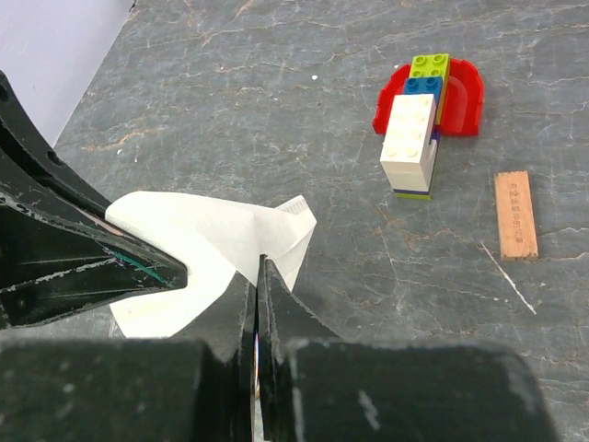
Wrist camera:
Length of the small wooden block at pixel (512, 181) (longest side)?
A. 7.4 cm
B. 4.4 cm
A
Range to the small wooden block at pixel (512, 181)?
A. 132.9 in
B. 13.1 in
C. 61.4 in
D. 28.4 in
B
